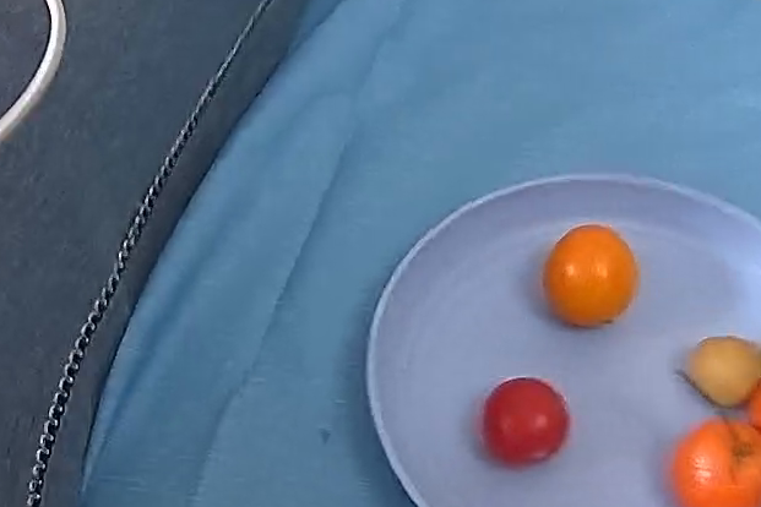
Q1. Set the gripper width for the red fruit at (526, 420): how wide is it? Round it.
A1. 3 cm.

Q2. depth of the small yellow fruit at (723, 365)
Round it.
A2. 32 cm.

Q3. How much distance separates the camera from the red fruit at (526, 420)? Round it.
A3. 31 cm.

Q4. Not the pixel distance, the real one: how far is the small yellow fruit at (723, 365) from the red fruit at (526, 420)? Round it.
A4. 8 cm.

